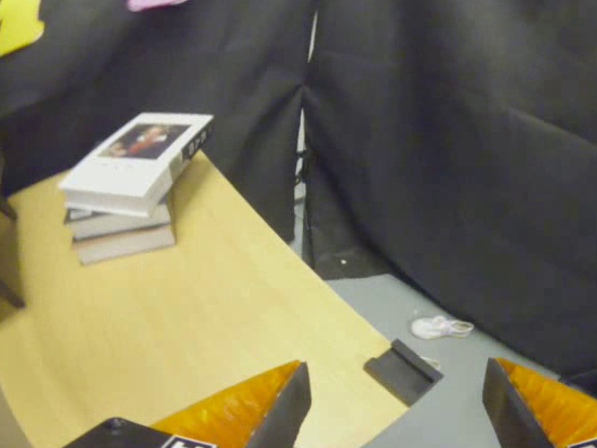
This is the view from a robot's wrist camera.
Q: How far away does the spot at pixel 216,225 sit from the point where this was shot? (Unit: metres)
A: 0.508 metres.
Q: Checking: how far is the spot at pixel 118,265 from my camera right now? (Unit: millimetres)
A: That's 443 millimetres.
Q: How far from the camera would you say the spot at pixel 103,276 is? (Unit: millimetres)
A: Estimated at 425 millimetres.
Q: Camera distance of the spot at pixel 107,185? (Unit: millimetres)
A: 406 millimetres.
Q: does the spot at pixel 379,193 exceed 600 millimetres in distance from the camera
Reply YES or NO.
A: YES
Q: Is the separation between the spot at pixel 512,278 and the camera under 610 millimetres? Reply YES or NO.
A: NO
